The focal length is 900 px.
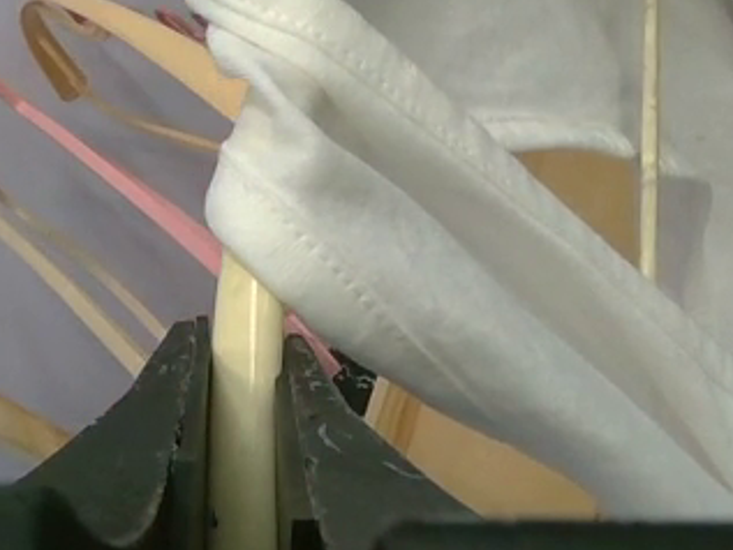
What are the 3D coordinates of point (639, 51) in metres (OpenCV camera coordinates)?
(0.078, -0.065, 0.268)

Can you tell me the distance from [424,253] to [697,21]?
0.606 ft

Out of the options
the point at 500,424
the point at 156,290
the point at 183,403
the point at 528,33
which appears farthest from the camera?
the point at 156,290

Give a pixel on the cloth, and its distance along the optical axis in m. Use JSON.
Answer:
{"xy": [560, 65], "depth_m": 0.246}

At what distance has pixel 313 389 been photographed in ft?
0.372

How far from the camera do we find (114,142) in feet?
2.384

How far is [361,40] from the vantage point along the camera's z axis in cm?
14.4

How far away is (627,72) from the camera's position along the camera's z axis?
26.5cm

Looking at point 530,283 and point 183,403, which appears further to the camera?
point 530,283

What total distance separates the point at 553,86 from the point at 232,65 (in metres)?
0.126

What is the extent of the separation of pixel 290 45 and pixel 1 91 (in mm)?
354

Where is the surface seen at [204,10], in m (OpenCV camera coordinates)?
(-0.026, -0.043, 0.142)

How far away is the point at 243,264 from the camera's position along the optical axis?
0.420ft

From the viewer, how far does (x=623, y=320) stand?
172 millimetres

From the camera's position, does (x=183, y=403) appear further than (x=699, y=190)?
No

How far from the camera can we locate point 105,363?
77.3 centimetres

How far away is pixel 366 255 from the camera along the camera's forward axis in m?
0.132

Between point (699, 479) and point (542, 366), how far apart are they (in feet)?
0.131
